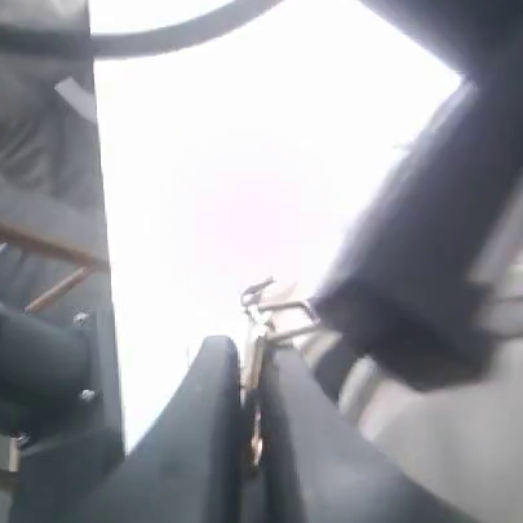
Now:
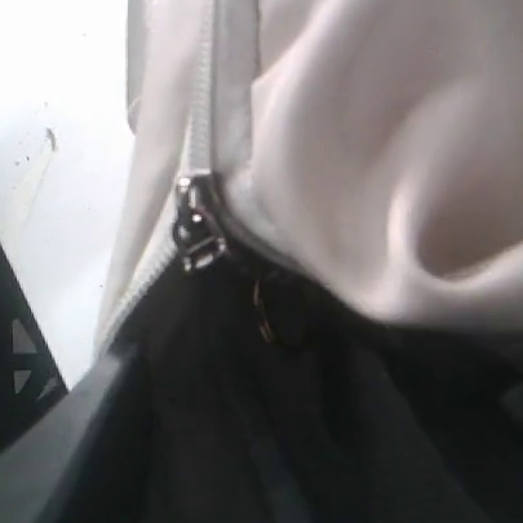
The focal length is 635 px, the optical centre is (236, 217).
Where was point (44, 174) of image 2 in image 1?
[174, 387]
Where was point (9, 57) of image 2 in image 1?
[177, 267]
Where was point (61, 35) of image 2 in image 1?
[221, 263]
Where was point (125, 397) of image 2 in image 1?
on the gripper
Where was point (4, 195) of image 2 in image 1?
[139, 392]
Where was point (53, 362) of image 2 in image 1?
out of view
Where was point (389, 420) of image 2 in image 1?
on the gripper
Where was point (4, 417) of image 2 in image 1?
out of view
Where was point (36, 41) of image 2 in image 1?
[201, 262]
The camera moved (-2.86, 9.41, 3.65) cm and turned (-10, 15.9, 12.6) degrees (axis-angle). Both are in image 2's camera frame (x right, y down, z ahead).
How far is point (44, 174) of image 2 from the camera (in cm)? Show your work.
Same point in image 1: (174, 387)
Lens distortion: small
Corrected for the turn = (174, 387) rotated by (10, -15.9, -12.6) degrees = (21, 309)
Disparity in y = 309 − 174 = 135 px
Pixels from centre = 309 − 217 = 92 px
Depth = (focal length × move down − pixels from centre × move ahead) / disparity = (635 × 9.41 − 92 × 3.65) / 135 = (5975.35 − 335.8) / 135 = 5639.55 / 135 = 41.8 cm
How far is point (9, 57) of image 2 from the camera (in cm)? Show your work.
Same point in image 1: (177, 267)
Lens distortion: small
Corrected for the turn = (177, 267) rotated by (10, -15.9, -12.6) degrees = (-8, 189)
Disparity in y = 189 − 57 = 132 px
Pixels from centre = 189 − 217 = -28 px
Depth = (focal length × move down − pixels from centre × move ahead) / disparity = (635 × 9.41 − (-28) × 3.65) / 132 = (5975.35 − (-102.2)) / 132 = 6077.55 / 132 = 46.0 cm
